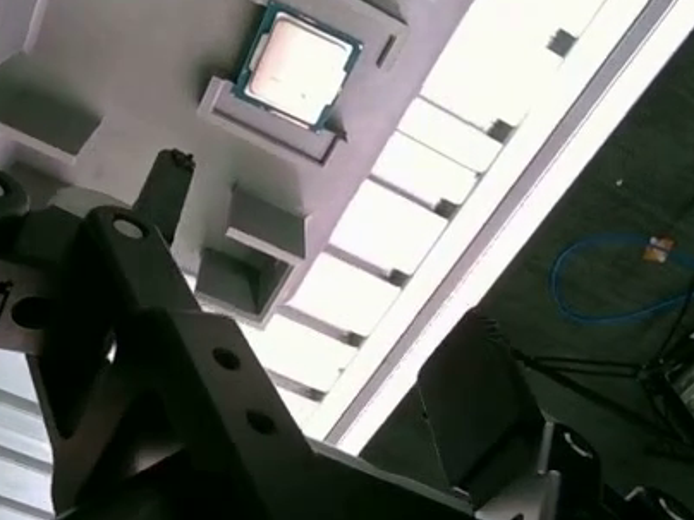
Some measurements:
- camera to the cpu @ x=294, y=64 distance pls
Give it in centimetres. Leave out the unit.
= 25.4
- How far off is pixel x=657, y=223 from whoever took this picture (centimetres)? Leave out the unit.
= 129.6
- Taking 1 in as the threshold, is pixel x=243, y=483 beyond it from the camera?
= Yes.
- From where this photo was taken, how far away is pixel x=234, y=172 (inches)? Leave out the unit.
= 11.3
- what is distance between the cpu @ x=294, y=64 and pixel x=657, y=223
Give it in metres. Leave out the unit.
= 1.191
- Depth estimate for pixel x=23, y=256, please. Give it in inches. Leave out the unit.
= 3.8
